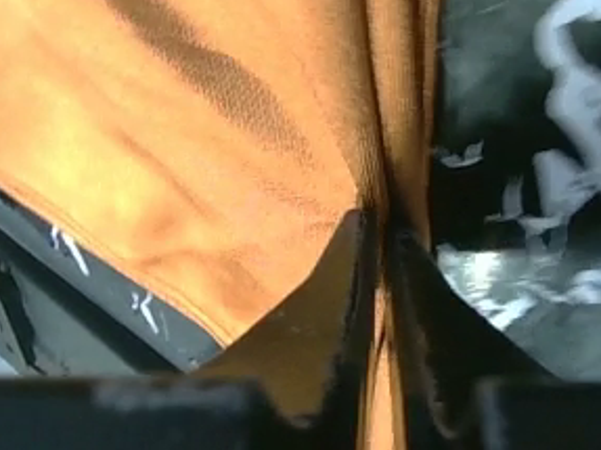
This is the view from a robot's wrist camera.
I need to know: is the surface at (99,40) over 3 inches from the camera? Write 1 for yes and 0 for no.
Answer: 1
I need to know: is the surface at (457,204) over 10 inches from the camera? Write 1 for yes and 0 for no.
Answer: 0
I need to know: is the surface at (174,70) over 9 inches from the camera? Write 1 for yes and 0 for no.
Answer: 0
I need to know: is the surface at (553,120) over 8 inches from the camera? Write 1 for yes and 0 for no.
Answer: 0
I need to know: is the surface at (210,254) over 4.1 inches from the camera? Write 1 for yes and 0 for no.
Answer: 1
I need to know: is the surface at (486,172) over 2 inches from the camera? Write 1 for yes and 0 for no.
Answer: 1
